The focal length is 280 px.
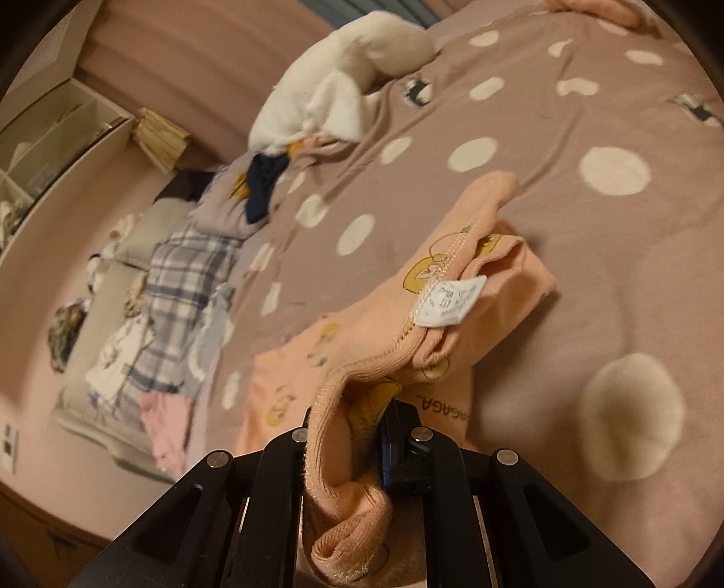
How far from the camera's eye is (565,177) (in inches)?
6.51

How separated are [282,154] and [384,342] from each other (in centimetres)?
72.8

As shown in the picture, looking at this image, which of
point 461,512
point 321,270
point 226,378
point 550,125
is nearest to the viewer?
point 461,512

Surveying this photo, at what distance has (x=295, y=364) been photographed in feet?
0.916

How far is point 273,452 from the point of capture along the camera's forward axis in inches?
2.85

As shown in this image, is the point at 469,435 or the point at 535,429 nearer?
the point at 535,429

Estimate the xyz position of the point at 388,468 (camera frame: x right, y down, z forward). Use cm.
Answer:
(0.8, 4.6, 7.1)

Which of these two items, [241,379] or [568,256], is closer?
[568,256]

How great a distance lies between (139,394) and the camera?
55.9cm

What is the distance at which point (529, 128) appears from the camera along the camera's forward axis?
0.217 metres

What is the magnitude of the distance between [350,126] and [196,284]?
23.82 inches

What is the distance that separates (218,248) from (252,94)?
89.6cm

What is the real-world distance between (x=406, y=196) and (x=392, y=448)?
0.306m

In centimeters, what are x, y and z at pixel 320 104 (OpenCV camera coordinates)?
(-8.6, -43.7, 47.4)

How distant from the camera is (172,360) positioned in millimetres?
620

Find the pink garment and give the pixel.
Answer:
[343, 357]

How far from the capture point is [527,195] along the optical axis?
18.9 centimetres

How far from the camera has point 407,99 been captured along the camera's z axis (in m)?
0.429
